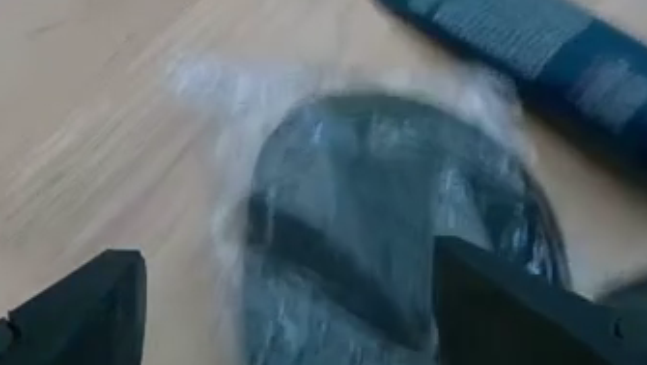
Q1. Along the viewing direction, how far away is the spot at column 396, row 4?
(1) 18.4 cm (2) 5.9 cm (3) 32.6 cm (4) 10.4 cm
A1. (1) 18.4 cm

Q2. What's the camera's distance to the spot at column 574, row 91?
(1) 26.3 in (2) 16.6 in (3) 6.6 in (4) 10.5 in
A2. (3) 6.6 in

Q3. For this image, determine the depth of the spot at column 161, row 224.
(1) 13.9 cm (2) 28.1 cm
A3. (1) 13.9 cm

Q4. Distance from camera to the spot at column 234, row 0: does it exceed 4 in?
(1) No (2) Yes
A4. (2) Yes

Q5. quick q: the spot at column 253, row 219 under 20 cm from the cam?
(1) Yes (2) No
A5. (1) Yes

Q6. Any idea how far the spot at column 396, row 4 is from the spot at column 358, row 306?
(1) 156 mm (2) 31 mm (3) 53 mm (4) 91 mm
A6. (4) 91 mm

